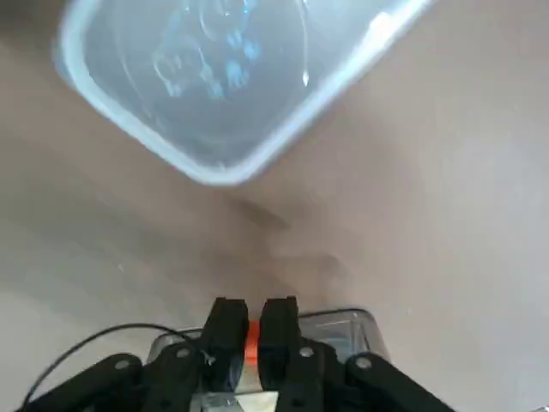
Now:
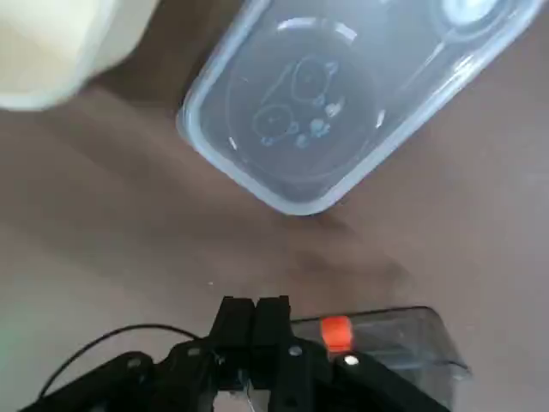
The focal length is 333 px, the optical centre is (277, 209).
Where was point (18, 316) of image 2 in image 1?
out of view
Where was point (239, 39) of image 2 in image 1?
out of view
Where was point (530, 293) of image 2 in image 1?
[473, 272]
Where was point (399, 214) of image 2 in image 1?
[336, 183]
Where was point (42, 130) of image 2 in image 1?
out of view
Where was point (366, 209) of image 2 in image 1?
[299, 177]
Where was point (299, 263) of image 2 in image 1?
[226, 242]
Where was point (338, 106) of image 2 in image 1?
[259, 45]
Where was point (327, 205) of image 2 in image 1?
[253, 172]
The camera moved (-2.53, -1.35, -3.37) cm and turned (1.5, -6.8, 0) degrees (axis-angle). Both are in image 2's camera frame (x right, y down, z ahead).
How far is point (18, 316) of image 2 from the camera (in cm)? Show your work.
Same point in image 1: out of view, so can't triangulate
Depth by eye ≈ 31.2 cm
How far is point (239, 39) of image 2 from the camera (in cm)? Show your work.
Same point in image 1: out of view, so can't triangulate
Depth by eye ≈ 17.6 cm
